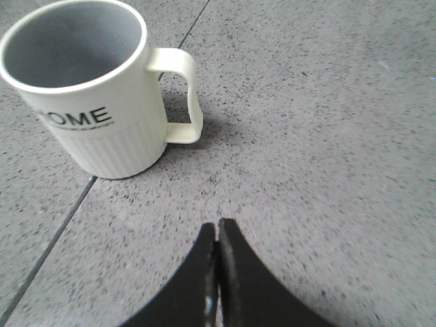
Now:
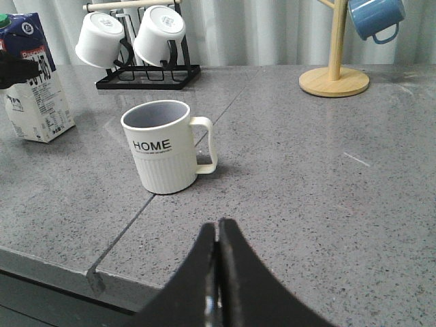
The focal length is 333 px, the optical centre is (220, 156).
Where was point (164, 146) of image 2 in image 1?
[97, 120]
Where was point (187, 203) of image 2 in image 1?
[150, 201]
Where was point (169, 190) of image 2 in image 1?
[118, 174]
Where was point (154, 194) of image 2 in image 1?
[94, 177]
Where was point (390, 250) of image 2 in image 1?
out of view
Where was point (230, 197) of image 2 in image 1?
[224, 195]
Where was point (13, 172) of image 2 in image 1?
out of view
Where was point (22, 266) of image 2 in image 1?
out of view
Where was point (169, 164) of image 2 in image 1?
[112, 145]
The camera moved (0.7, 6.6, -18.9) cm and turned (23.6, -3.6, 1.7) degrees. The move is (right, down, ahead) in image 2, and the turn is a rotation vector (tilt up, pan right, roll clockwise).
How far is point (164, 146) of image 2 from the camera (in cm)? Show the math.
Same point in image 1: (97, 120)
Lens distortion: small
Without the rotation = (97, 120) rotated by (-23.6, 3.6, -1.7) degrees = (117, 263)
Parallax in y = 263 - 146 = 117 px
Pixels from centre = 263 - 156 = 107 px
Depth = (focal length * move down - pixels from centre * move ahead) / parallax = (333 * 6.6 - 107 * (-18.9)) / 117 = (2197.8 - (-2022.3)) / 117 = 4220.1 / 117 = 36.1 cm
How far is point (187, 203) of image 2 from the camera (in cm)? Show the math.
Same point in image 1: (150, 201)
Lens distortion: small
Without the rotation = (150, 201) rotated by (-23.6, 3.6, -1.7) degrees = (166, 359)
Parallax in y = 359 - 203 = 156 px
Pixels from centre = 359 - 156 = 203 px
Depth = (focal length * move down - pixels from centre * move ahead) / parallax = (333 * 6.6 - 203 * (-18.9)) / 156 = (2197.8 - (-3836.7)) / 156 = 6034.5 / 156 = 38.7 cm
